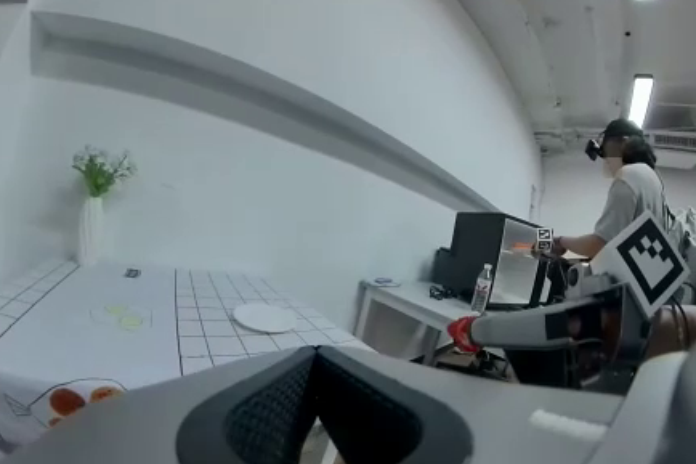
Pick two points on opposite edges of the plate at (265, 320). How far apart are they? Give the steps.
True size: about 15.7 cm
Opposite edges: (231, 313), (298, 323)
Size in pixels = sqrt((298 - 231)^2 + (323 - 313)^2) = 68 px
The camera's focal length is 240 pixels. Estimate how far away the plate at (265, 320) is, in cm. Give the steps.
Distance = focal length * true size / size in pixels = 240 * 15.7 / 68 = 55.4 cm
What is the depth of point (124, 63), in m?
0.536
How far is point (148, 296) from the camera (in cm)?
49.5
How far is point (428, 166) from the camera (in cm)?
126.5
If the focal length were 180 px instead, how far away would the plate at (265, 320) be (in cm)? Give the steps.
Distance = focal length * true size / size in pixels = 180 * 15.7 / 68 = 41.6 cm
